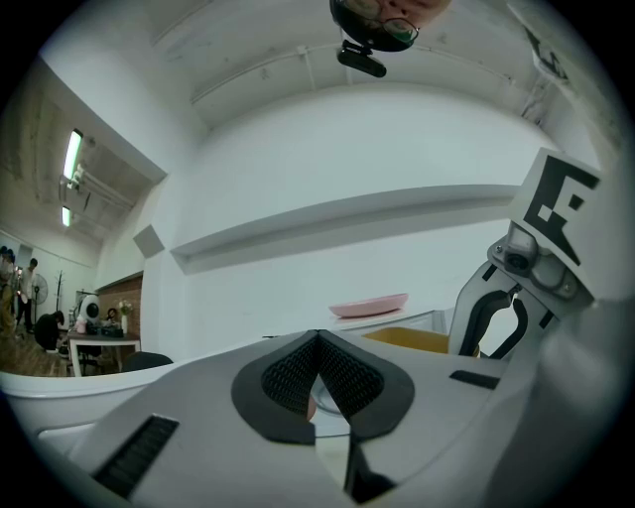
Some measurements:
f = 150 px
Q1. which is nearer, the spot at (x=435, y=328) or the spot at (x=325, y=170)
A1. the spot at (x=435, y=328)

Q2. the spot at (x=293, y=239) further from lens than the spot at (x=254, y=136)
(Y/N)
A2. N

Q3. Could you tell me how far apart the spot at (x=325, y=170) and the spot at (x=335, y=142) really are?
A3. 24.8 centimeters

Q4. How far is the spot at (x=377, y=256) from where the picture was taken?
A4. 69.6 centimeters

